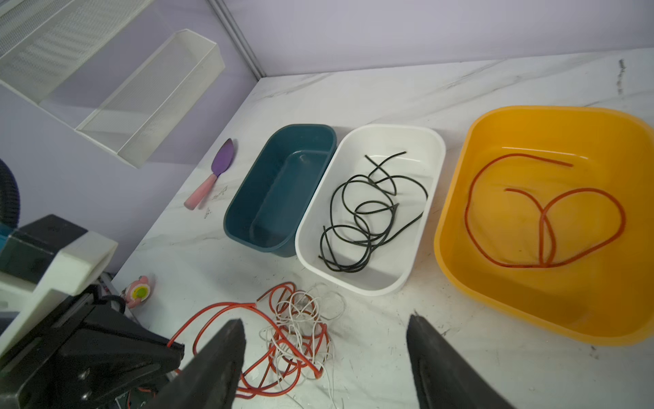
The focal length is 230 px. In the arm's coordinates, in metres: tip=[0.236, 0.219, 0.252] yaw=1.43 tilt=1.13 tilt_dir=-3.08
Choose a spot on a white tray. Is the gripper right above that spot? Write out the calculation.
White tray: at (378, 141)
Where the gripper would land: (400, 358)
Gap right in the picture ≈ 0.026 m, after correcting for the viewing angle (in raw pixels, the point is left of the landing spot)
Gap up in the picture ≈ 0.294 m
Picture right, in the arm's axes = (cos(yaw), sin(yaw)) = (cos(1.43), sin(1.43)) = (0.140, 0.990)
Picture up, in the arm's axes = (-sin(yaw), cos(yaw)) = (-0.990, 0.140)
Move = gap right * picture right + gap up * picture up = 0.026 * (0.140, 0.990) + 0.294 * (-0.990, 0.140) = (-0.287, 0.067) m
Target = tip + move = (0.236, 0.219) + (-0.287, 0.067) = (-0.051, 0.286) m
Distance to move = sqrt((-0.287)^2 + 0.067^2) = 0.295 m
Lined up (within 0.02 m)? 0.295 >= 0.02, so no
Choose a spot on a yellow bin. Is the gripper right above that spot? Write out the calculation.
Yellow bin: at (580, 169)
Where the gripper would land: (400, 358)
Gap right in the picture ≈ 0.258 m
Gap up in the picture ≈ 0.181 m
Picture right, in the arm's axes = (cos(yaw), sin(yaw)) = (cos(1.43), sin(1.43)) = (0.140, 0.990)
Picture up, in the arm's axes = (-sin(yaw), cos(yaw)) = (-0.990, 0.140)
Move = gap right * picture right + gap up * picture up = 0.258 * (0.140, 0.990) + 0.181 * (-0.990, 0.140) = (-0.143, 0.281) m
Target = tip + move = (0.236, 0.219) + (-0.143, 0.281) = (0.093, 0.500) m
Distance to move = sqrt((-0.143)^2 + 0.281^2) = 0.315 m
Lined up (within 0.02 m)? 0.315 >= 0.02, so no
